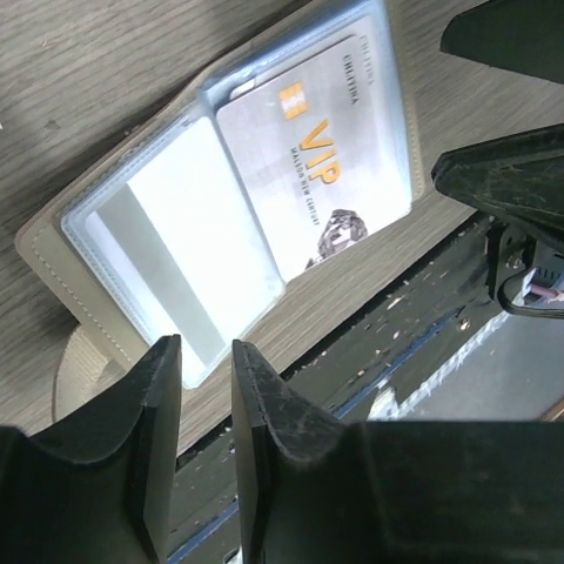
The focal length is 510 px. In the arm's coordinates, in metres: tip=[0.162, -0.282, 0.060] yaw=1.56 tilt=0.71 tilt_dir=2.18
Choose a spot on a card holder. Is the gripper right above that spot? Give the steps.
Card holder: pixel (148, 247)
Spot straight below the gripper: (141, 295)
Gap right in the picture ≈ 0.004 m
Gap up in the picture ≈ 0.018 m
Picture right, in the arm's axes = (cos(yaw), sin(yaw)) = (cos(1.56), sin(1.56)) = (0.011, 1.000)
Picture up, in the arm's axes = (-sin(yaw), cos(yaw)) = (-1.000, 0.011)
Move = gap right × picture right + gap up × picture up = 0.004 × (0.011, 1.000) + 0.018 × (-1.000, 0.011) = (-0.018, 0.004) m
Target = tip + move = (0.162, -0.282) + (-0.018, 0.004) = (0.144, -0.278) m
Distance to move = √((-0.018)² + 0.004²) = 0.018 m
Lined up (within 0.02 m)? 0.018 < 0.02, so yes
